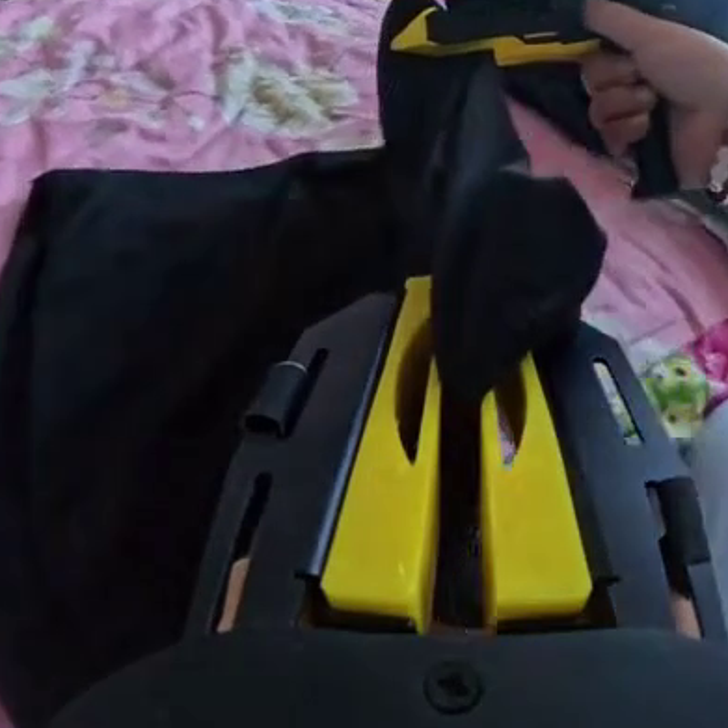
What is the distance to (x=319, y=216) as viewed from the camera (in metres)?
0.41

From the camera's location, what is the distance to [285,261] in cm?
37.7

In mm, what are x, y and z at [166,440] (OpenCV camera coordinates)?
(-109, 43, 284)

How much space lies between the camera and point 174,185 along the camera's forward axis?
1.313 feet

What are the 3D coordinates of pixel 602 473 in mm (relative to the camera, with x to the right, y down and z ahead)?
(35, 18, 74)

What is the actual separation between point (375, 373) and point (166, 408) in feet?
0.74

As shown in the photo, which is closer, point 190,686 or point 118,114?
point 190,686

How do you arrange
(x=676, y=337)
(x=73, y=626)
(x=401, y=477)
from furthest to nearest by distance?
(x=676, y=337), (x=73, y=626), (x=401, y=477)

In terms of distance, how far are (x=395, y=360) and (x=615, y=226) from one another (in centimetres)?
53.4

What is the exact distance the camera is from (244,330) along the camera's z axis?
1.100 feet

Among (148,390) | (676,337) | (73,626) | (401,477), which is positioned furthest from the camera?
(676,337)

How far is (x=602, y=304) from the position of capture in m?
0.44

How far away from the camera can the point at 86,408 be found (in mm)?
277

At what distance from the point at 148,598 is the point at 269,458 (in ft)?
0.69

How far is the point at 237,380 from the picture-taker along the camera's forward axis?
1.033 feet

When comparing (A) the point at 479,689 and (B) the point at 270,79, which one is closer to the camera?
(A) the point at 479,689

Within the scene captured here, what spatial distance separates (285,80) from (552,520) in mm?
646

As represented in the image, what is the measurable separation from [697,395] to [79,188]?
0.57 m

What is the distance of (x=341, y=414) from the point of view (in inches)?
3.50

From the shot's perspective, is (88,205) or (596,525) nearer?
(596,525)

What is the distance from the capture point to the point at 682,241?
552 mm

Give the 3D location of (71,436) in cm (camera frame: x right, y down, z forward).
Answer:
(-15.8, 4.3, 26.7)

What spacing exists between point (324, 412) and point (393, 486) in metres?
0.02
